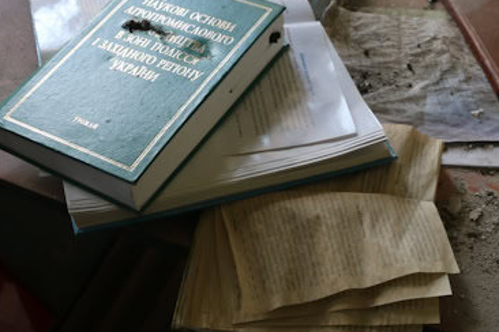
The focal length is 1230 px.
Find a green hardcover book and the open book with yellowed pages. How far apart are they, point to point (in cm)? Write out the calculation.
Green hardcover book: at (141, 86), depth ≈ 99.6 cm
Open book with yellowed pages: at (326, 266), depth ≈ 91.1 cm
Difference across the image ≈ 19.2 cm
Depth difference = 99.6 - 91.1 = 8.5 cm
Straight-line distance = √(difference across the image² + depth difference²) = √(19.2² + 8.5²) = 21.0 cm
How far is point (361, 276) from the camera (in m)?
0.902
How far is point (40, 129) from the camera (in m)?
0.970
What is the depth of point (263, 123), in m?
1.002
